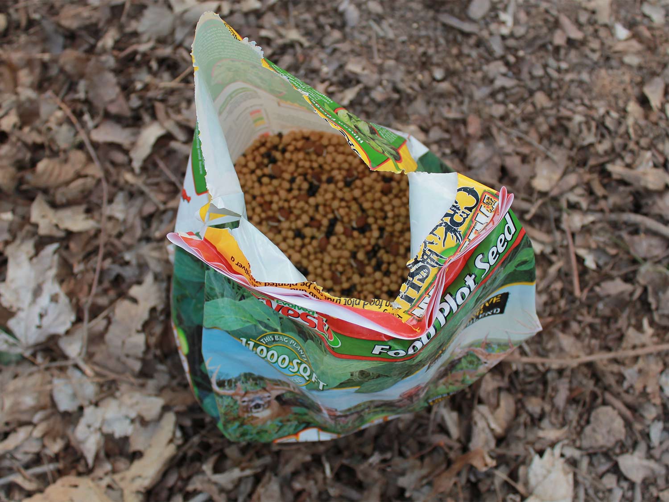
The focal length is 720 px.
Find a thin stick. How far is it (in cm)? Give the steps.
Pixel: (101, 221)
Opposite edges: (57, 96), (84, 357)
Span in the image = sqrt((84 - 57)**2 + (357 - 96)**2) = 262 px
True span ~ 24.8 cm
Depth = focal length * true span / span in the image = 720 * 24.8 / 262 = 68.2 cm
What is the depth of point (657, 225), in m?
0.665
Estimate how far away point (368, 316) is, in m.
0.457
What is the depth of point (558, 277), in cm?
66.3
